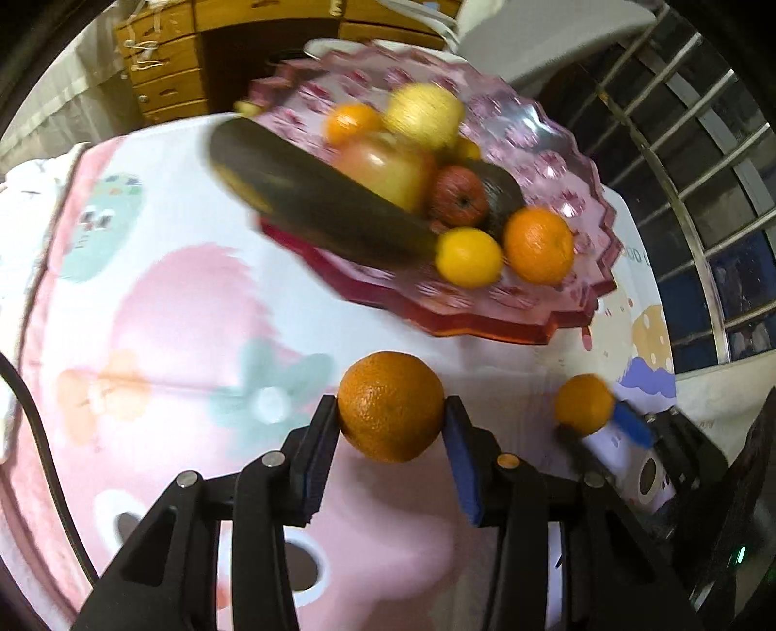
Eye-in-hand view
Sweeping upward from the bottom border of the picture, would the cucumber be reached after the large orange seen at 391,406? yes
If someone viewed this photo upside down, would the cucumber look lower than the large orange seen at 391,406 to them? yes
